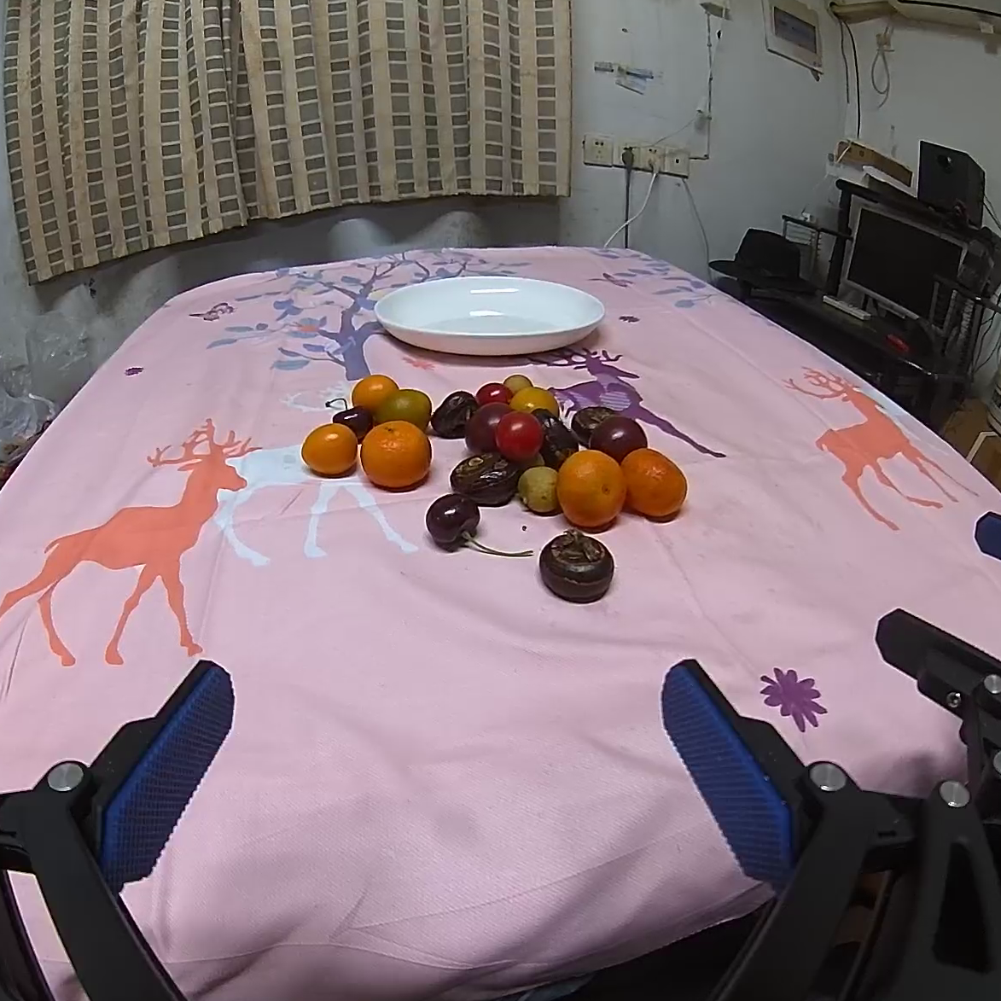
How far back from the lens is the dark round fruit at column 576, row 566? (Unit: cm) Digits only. 25.1
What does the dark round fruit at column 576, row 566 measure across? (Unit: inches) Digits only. 1.5
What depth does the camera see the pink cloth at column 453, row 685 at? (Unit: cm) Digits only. 21.5
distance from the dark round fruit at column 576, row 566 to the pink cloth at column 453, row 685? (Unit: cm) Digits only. 8.5
